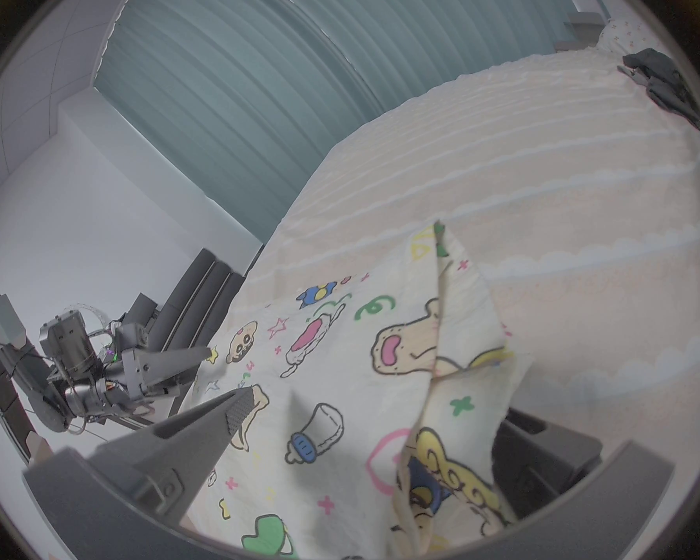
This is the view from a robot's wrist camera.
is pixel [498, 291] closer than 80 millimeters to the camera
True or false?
false
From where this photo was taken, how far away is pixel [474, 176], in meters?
0.19 meters
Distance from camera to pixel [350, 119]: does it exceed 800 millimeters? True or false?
true
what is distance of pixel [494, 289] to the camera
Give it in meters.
0.11 meters
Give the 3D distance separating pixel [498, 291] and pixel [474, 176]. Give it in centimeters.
15 centimeters
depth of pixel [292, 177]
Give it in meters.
1.53 meters
